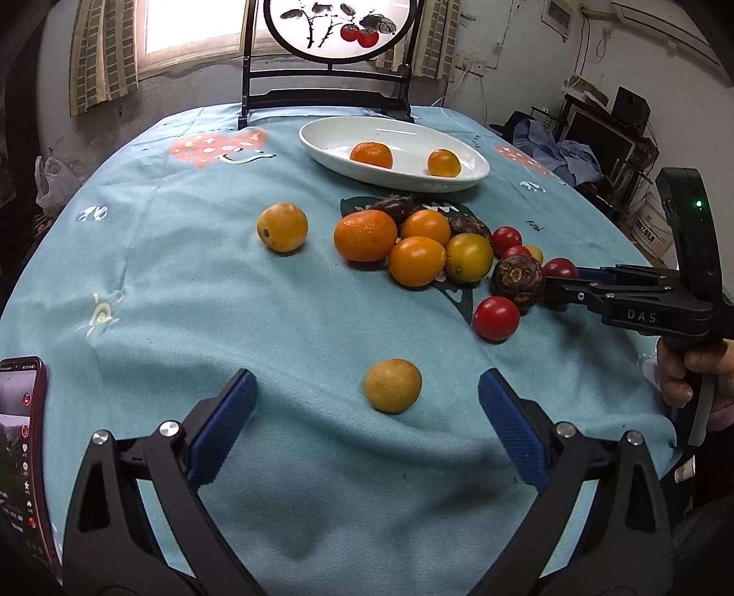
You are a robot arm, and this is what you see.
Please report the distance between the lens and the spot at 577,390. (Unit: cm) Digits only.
14.7
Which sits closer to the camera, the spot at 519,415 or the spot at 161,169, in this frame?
spot at 519,415
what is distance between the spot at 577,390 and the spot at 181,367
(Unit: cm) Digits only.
24.6
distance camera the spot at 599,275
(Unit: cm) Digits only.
18.2
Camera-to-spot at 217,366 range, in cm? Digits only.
12.1
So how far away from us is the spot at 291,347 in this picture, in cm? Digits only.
15.0
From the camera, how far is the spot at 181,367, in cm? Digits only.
11.8
